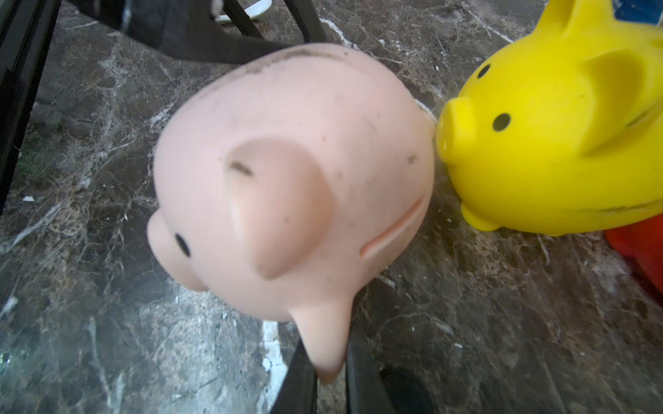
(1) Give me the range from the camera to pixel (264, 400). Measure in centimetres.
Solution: Looks like 12.1 centimetres.
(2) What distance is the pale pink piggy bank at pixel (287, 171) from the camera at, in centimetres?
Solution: Depth: 5.9 centimetres.
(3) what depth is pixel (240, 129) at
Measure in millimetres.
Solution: I'd say 63 millimetres.
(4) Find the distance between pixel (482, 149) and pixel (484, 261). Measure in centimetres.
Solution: ~7.6 centimetres
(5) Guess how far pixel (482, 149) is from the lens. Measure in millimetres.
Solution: I'd say 117 millimetres.
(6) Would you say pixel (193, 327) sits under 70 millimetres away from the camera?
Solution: nope
